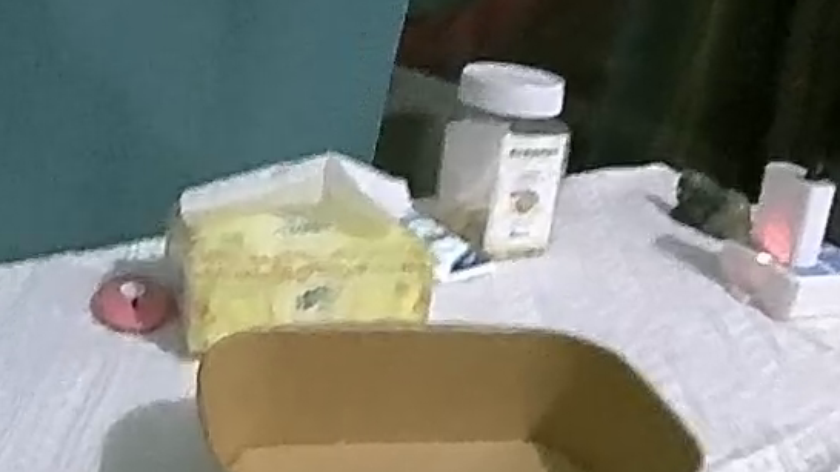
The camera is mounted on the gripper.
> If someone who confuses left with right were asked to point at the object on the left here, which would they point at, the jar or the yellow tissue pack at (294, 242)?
the jar
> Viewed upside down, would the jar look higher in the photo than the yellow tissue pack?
no
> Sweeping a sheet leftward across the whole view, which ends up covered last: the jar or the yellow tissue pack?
the yellow tissue pack
